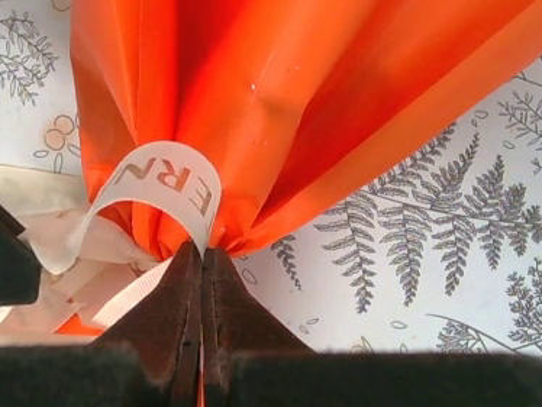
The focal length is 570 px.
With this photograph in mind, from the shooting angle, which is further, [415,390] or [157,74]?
[157,74]

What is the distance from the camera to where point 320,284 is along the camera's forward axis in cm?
25.3

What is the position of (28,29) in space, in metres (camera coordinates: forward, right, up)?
(0.231, -0.104, 0.074)

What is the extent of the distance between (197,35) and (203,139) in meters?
0.034

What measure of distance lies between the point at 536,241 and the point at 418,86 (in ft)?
0.362

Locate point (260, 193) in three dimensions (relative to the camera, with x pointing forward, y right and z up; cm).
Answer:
(17.9, -0.4, 0.3)

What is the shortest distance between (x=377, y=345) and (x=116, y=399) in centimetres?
23.5

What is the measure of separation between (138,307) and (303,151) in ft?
0.337

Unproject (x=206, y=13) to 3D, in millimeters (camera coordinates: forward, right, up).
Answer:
(174, -20, 59)

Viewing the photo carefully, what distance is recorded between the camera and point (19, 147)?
9.49 inches

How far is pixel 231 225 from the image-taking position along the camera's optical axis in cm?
18.7

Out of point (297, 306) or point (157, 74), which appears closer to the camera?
point (157, 74)

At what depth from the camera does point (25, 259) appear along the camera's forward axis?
14.9cm

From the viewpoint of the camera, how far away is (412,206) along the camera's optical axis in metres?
0.246

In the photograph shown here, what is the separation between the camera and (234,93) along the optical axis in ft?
0.535

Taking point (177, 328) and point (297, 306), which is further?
point (297, 306)

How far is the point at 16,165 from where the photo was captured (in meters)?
0.243

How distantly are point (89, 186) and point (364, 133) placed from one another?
0.102 metres

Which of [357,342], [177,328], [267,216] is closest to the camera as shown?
[177,328]

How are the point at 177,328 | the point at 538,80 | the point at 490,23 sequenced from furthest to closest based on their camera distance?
1. the point at 538,80
2. the point at 490,23
3. the point at 177,328

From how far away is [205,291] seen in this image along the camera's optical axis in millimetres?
109

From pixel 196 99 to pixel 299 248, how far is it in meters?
0.098

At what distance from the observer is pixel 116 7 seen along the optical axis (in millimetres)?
157
